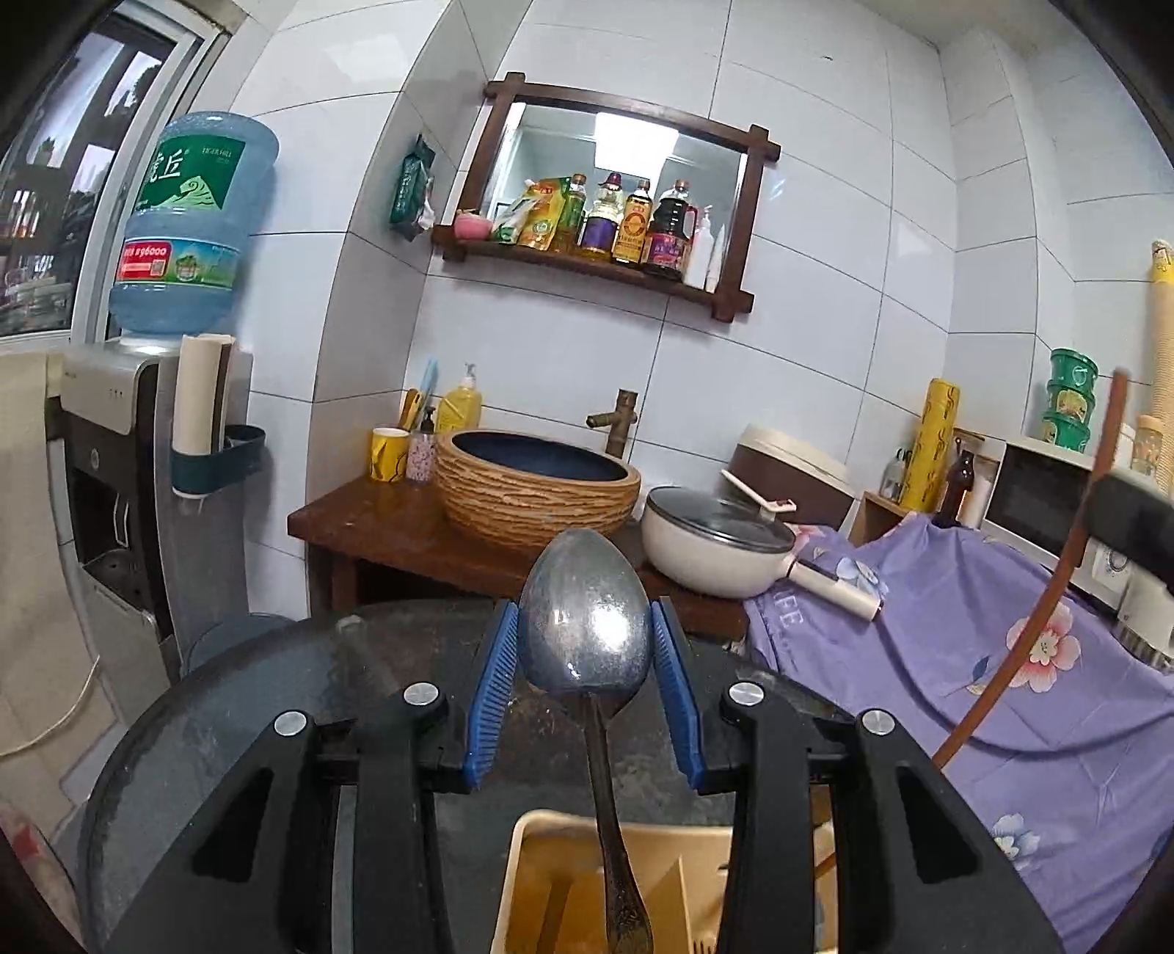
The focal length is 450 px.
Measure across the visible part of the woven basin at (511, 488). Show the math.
Real size ~ 33.1 cm
Edges: (435, 471), (627, 516)
Size in pixels = sqrt((627 - 435)**2 + (516 - 471)**2) = 197 px
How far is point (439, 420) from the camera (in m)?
0.992
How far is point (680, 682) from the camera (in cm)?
8.5
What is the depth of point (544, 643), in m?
0.111
